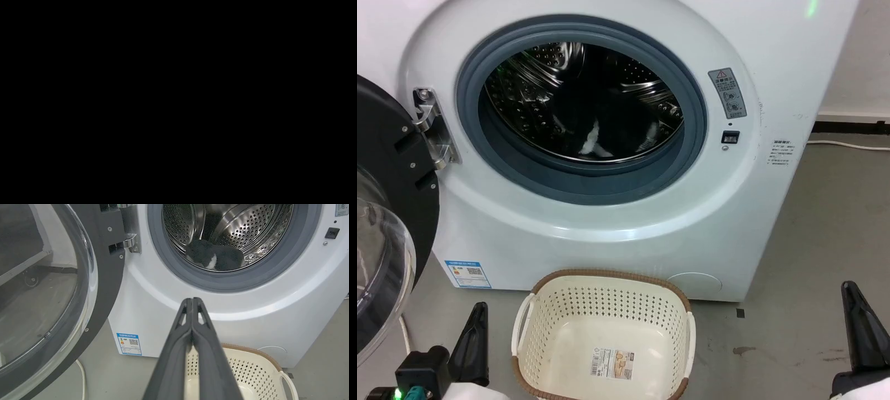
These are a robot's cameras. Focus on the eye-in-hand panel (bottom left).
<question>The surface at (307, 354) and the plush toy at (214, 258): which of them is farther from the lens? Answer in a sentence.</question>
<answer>The surface at (307, 354) is deeper.</answer>
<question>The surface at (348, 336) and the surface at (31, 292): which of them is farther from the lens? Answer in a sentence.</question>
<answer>The surface at (348, 336) is deeper.</answer>
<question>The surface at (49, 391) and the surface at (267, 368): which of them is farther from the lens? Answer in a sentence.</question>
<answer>The surface at (49, 391) is deeper.</answer>
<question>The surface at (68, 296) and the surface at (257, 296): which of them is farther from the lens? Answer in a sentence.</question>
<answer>The surface at (257, 296) is deeper.</answer>
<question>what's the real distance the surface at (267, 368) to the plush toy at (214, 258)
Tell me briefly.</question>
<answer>Roughly 36 centimetres in a straight line.</answer>
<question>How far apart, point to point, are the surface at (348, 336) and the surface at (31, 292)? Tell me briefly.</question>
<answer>Best guess: 112 centimetres.</answer>
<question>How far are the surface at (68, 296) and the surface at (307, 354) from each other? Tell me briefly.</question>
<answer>roughly 81 centimetres</answer>
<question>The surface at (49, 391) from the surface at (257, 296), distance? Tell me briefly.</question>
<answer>Approximately 67 centimetres.</answer>
